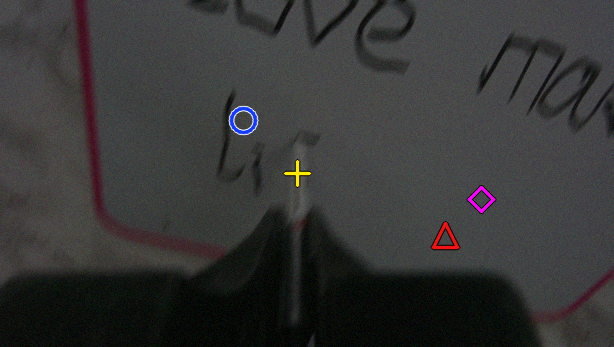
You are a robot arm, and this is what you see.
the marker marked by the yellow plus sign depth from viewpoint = 16cm
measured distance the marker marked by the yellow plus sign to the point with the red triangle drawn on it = 15cm
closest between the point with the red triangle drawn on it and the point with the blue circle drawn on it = the point with the blue circle drawn on it
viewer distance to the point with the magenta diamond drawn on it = 22cm
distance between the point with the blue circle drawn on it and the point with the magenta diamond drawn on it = 17cm
